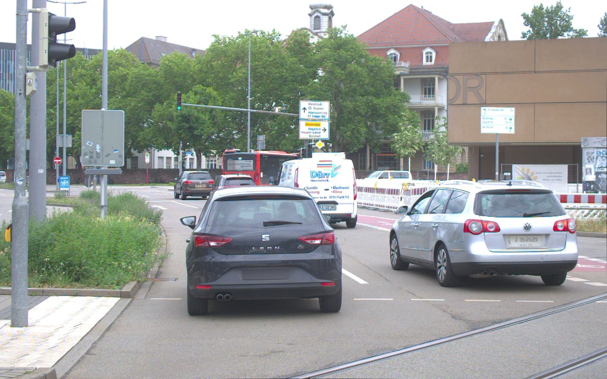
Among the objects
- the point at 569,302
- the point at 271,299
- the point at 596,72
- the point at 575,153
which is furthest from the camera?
the point at 575,153

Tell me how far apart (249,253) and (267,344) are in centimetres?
118

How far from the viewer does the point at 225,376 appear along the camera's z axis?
8.56m

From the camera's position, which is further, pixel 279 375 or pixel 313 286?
pixel 313 286

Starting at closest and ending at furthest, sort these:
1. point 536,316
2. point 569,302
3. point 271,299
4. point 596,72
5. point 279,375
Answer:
point 279,375, point 271,299, point 536,316, point 569,302, point 596,72

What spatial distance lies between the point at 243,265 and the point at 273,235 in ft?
1.42

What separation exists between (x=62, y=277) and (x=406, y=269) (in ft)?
18.7

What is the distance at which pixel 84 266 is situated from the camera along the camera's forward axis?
14833mm

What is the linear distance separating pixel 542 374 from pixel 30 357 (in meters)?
4.35

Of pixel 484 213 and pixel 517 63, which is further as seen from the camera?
pixel 517 63

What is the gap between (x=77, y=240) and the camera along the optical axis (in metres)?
15.7

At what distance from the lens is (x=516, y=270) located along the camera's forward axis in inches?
550

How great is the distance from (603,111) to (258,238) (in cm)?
3935

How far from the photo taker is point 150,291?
15870mm

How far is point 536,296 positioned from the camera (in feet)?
47.9

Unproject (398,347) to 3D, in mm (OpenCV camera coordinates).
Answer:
(909, 1504, 10110)

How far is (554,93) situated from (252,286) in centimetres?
3978

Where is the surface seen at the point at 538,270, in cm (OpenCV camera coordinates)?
(306, 109, 1399)

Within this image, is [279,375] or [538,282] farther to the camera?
[538,282]

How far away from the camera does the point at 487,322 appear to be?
1180 centimetres

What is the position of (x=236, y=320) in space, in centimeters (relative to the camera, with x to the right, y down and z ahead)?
(-72, 150, 1214)

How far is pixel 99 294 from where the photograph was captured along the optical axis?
556 inches

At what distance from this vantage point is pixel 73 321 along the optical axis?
1196 centimetres
